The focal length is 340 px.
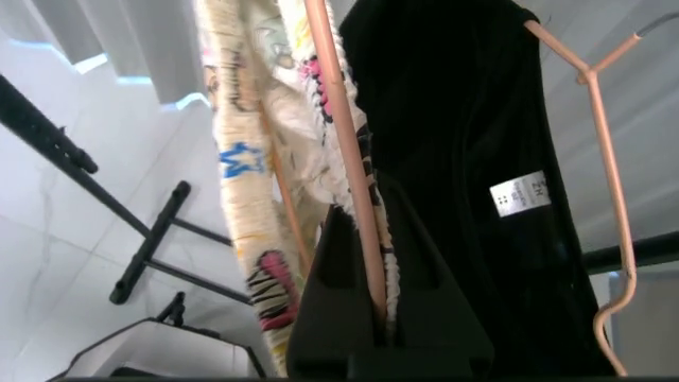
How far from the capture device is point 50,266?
100.2 cm

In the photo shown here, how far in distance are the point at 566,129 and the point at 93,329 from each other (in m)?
1.359

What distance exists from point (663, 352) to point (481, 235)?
1337 mm

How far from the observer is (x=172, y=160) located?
1.186m

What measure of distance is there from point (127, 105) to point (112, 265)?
566 millimetres

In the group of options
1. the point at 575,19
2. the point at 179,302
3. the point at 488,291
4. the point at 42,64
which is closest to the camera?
the point at 488,291

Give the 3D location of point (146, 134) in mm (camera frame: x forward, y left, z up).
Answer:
(1197, 668, 197)

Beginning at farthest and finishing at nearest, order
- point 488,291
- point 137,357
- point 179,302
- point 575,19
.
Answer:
point 179,302 → point 137,357 → point 575,19 → point 488,291

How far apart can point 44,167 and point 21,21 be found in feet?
1.793

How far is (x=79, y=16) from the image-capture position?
108.9 cm

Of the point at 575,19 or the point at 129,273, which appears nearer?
the point at 575,19

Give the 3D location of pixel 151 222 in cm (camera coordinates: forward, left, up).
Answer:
(110.7, 60.3, -10.3)

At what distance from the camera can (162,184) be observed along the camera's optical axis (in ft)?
3.787

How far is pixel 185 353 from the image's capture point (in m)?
0.772

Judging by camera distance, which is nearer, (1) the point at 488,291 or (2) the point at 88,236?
(1) the point at 488,291

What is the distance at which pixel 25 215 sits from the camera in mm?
1038

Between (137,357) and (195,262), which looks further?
(195,262)

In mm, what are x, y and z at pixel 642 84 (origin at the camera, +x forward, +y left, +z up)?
(662, -595, 207)

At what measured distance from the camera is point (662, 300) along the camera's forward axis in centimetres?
112.1

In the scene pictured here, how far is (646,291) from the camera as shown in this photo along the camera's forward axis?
1.178 metres

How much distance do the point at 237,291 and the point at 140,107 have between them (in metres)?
0.740

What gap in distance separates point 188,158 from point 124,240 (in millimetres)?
331

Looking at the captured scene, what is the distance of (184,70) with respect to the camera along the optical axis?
1174 millimetres
